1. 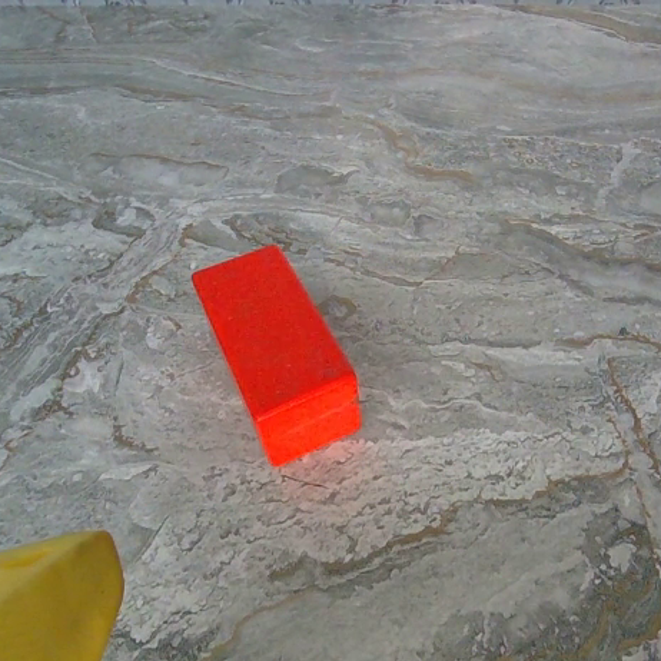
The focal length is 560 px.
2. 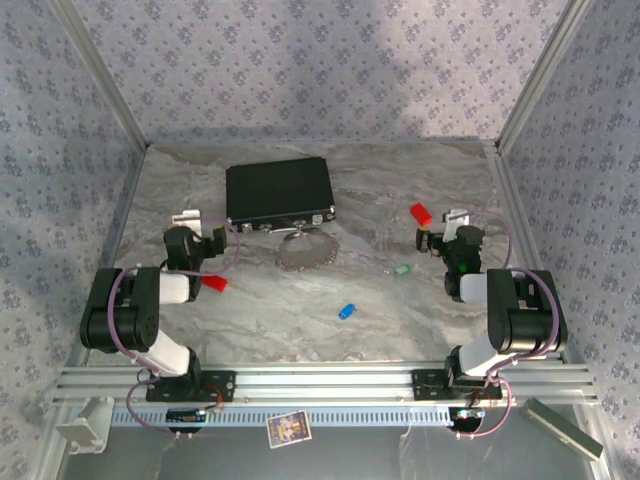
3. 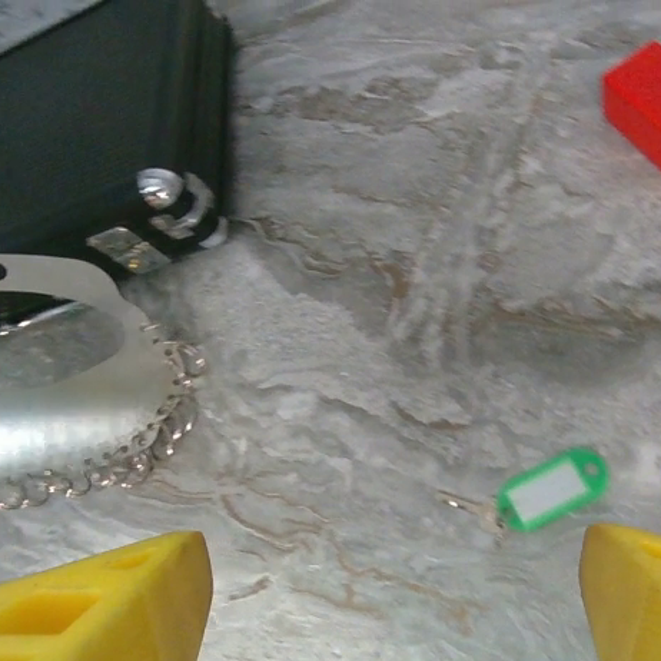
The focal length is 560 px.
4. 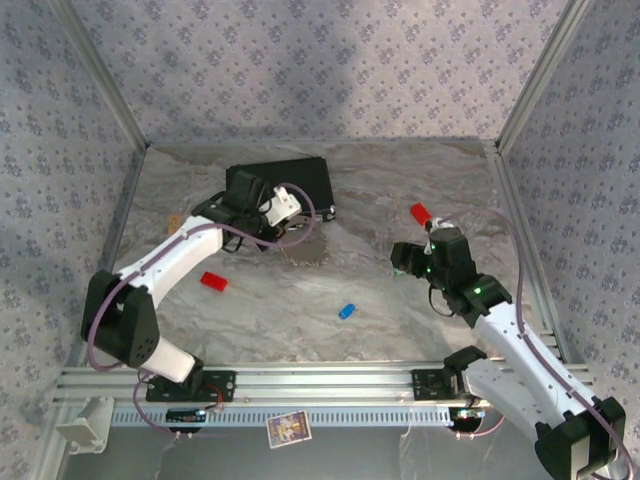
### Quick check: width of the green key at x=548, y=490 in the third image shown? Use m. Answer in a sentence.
To fit around the green key at x=548, y=490 in the third image shown, the fingers should spread 0.023 meters.

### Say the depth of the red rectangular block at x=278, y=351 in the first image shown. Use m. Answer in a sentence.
The estimated depth of the red rectangular block at x=278, y=351 in the first image shown from the camera is 0.156 meters.

